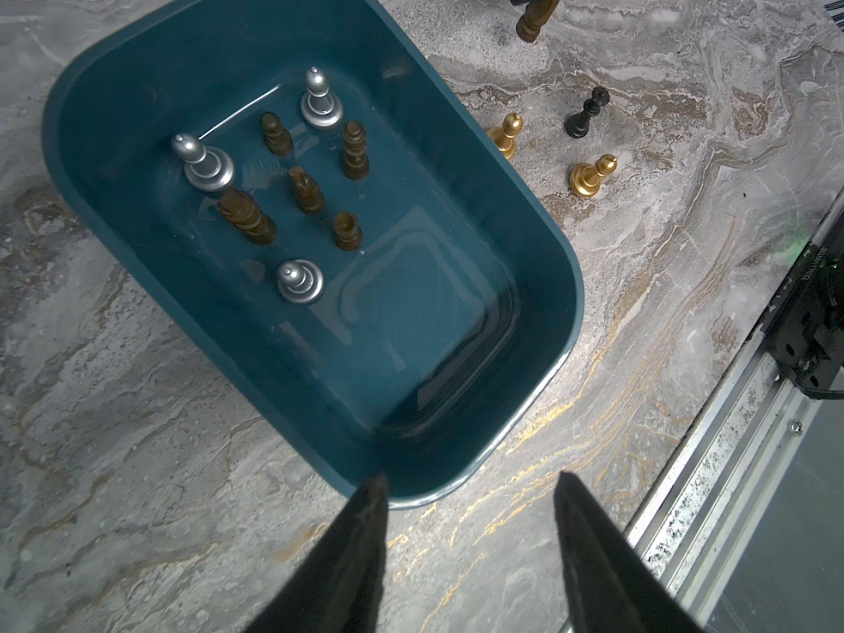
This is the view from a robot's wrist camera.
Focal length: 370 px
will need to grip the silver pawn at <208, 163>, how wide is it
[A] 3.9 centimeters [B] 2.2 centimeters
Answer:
[B] 2.2 centimeters
